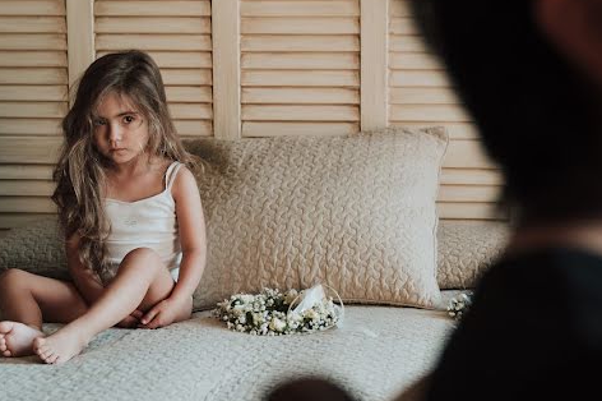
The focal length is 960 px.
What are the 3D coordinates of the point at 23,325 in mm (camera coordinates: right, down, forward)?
(-564, 256, 2037)

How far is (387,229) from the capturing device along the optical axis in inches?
94.7

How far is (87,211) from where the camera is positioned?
8.28 ft

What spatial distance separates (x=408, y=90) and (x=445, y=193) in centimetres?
33

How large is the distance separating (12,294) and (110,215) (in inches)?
14.4

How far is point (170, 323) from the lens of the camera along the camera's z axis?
2.35 m

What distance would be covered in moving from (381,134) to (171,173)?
58 centimetres

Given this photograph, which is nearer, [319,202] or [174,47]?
[319,202]

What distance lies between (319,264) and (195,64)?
92 centimetres

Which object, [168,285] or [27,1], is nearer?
[168,285]

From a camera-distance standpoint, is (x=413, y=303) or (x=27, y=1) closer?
(x=413, y=303)

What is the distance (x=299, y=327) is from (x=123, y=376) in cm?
49

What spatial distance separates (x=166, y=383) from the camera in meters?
1.69

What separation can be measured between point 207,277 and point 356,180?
1.51 ft

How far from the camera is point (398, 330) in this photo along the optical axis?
83.1 inches

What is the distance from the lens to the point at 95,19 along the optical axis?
10.0ft

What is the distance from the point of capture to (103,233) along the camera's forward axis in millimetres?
2518

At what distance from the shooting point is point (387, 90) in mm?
2903

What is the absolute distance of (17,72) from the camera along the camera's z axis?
311cm

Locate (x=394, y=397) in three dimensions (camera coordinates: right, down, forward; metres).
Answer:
(0.16, 0.33, 1.59)

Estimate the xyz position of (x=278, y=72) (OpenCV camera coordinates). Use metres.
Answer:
(-0.07, -0.39, 2.97)
